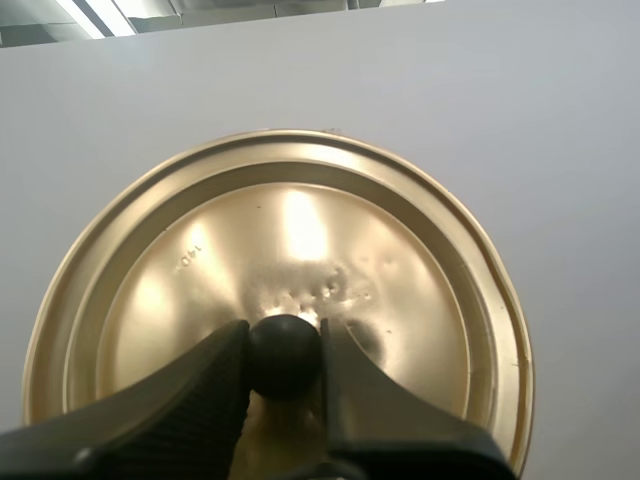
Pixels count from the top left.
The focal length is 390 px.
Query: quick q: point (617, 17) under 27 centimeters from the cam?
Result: no
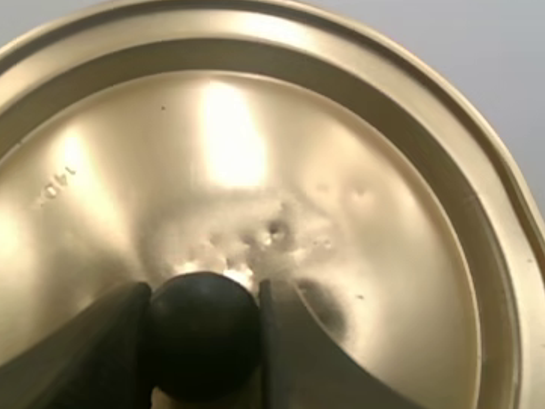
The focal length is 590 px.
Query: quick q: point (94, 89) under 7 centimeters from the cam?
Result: no
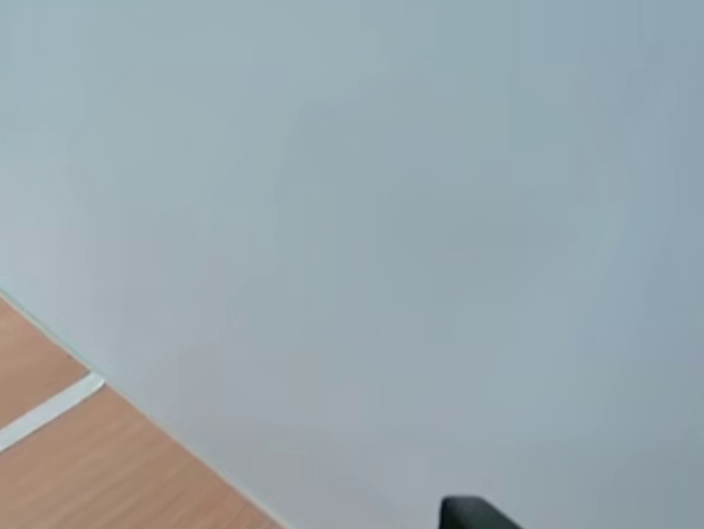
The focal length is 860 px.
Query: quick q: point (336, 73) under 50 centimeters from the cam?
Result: yes
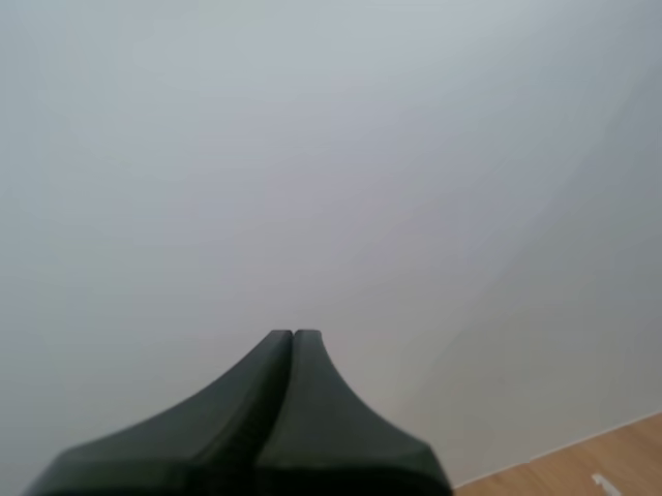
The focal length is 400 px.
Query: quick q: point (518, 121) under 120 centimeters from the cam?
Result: yes
